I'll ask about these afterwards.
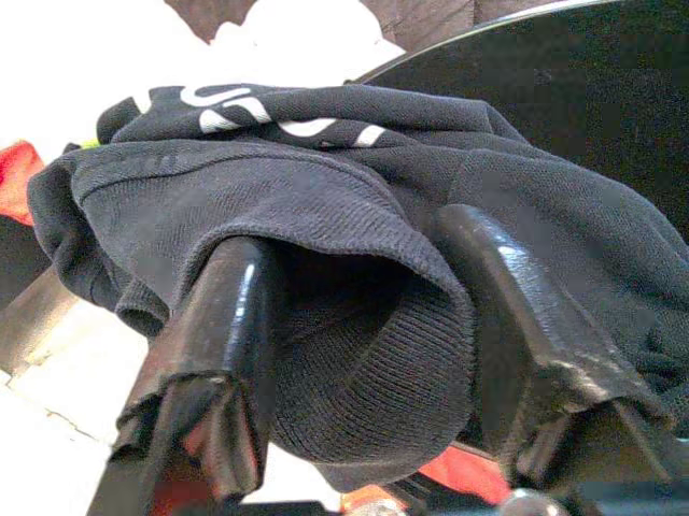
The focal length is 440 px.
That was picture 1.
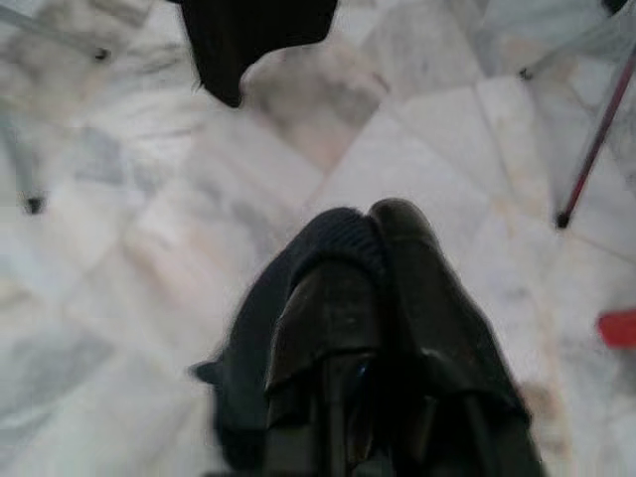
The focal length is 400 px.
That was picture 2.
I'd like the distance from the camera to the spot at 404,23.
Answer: 105.6 centimetres.
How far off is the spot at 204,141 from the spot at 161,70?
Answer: 25.5 centimetres.
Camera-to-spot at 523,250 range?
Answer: 79.3 centimetres.
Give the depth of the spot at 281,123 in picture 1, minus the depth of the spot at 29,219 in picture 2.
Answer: -68.5 centimetres.
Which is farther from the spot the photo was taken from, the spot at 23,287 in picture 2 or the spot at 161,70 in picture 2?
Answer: The spot at 161,70 in picture 2.
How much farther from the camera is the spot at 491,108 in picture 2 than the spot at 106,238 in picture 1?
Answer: 80.0 centimetres.
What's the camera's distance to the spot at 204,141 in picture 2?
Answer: 89.2 centimetres.
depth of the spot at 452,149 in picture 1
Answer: 13.2 centimetres.
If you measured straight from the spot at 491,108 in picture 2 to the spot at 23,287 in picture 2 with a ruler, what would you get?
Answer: 104.6 centimetres.
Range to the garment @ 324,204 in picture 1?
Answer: 8.9 centimetres.
